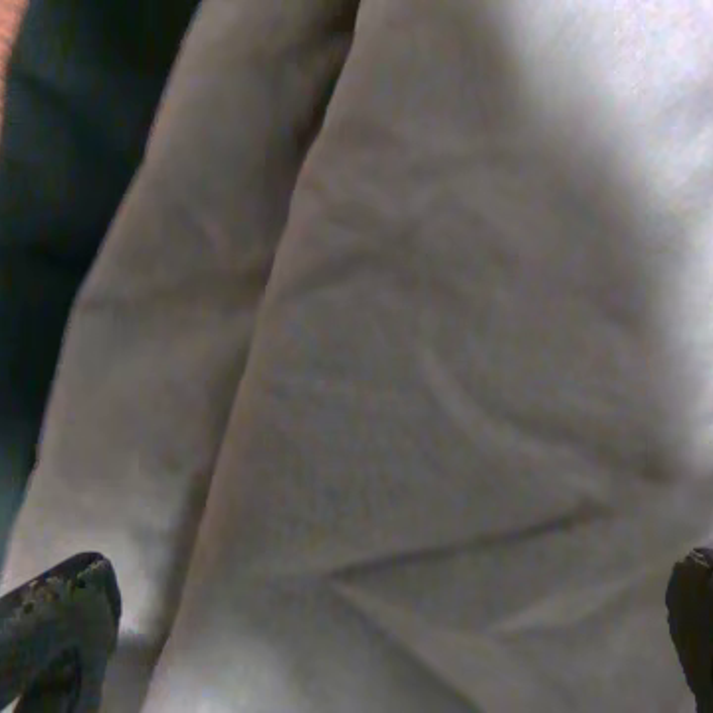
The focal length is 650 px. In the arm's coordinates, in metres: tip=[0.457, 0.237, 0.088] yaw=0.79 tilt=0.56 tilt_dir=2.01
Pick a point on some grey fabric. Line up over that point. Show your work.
Grey fabric: pixel (543, 327)
Going straight down, the gripper lands at: (372, 556)
Gap right in the image ≈ 0.031 m
Gap up in the image ≈ 0.041 m
Image right, in the arm's axes = (cos(yaw), sin(yaw)) = (cos(0.79), sin(0.79)) = (0.704, 0.710)
Image up, in the arm's axes = (-sin(yaw), cos(yaw)) = (-0.710, 0.704)
Move = gap right × image right + gap up × image up = 0.031 × (0.704, 0.710) + 0.041 × (-0.710, 0.704) = (-0.007, 0.051) m
Target = tip + move = (0.457, 0.237) + (-0.007, 0.051) = (0.450, 0.288) m
Length of the move = √((-0.007)² + 0.051²) = 0.051 m
Lined up before moving (within 0.02 m)? 0.051 ≥ 0.02, so no
